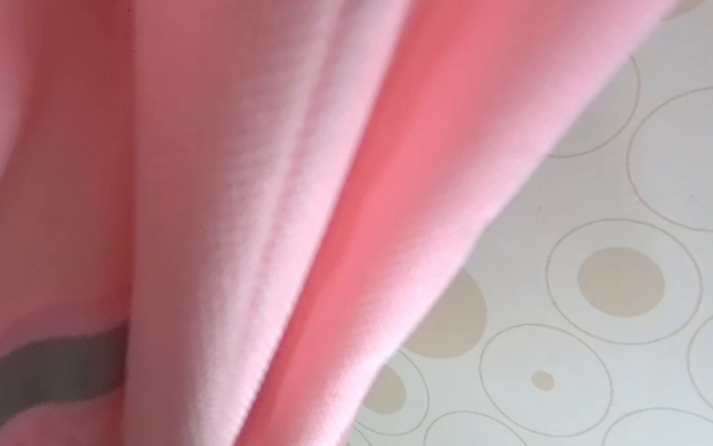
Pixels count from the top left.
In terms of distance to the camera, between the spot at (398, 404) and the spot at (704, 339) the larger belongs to the spot at (398, 404).
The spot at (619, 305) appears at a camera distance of 60.0 cm.
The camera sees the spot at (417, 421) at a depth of 69.7 cm.
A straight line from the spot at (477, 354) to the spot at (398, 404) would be 10.4 cm long.
